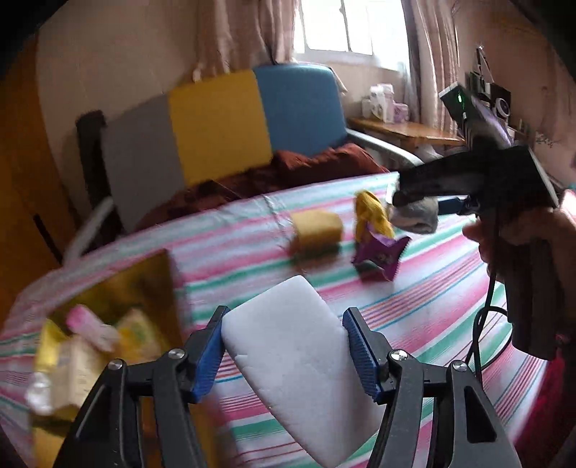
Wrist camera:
Depth to the white foam block seen at (298, 360), please. In inches, please.

3.7 in.

Depth to the open box seen at (107, 319), please. In inches, please.

9.4 in.

Depth to the striped tablecloth seen at (431, 288), please. In inches, please.

9.0 in.

Depth to point (397, 118), please. In inches, please.

41.6 in.

Depth to point (164, 232), please. In inches, please.

15.4 in.

Depth to point (199, 186), please. In inches, please.

24.0 in.

Quick one: depth of point (305, 331) in inches?

4.1 in.

